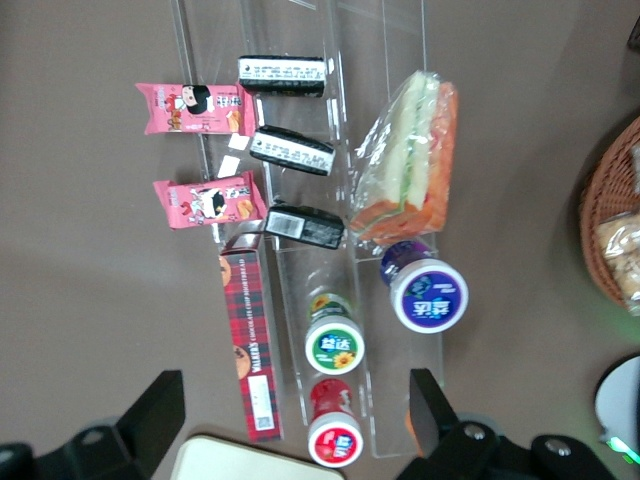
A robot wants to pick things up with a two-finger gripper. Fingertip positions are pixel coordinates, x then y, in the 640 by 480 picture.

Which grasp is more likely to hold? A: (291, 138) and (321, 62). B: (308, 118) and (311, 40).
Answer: B

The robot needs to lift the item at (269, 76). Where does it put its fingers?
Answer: [[284, 106], [285, 50]]

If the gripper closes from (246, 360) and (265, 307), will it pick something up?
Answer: No

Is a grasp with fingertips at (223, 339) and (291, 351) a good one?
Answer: Yes

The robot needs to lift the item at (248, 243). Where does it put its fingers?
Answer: [[231, 342], [283, 337]]

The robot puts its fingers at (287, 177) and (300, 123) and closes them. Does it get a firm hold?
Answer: Yes

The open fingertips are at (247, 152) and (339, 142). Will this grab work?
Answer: No

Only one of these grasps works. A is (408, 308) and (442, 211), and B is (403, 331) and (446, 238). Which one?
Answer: B

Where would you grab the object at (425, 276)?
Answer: [[381, 311], [460, 258]]

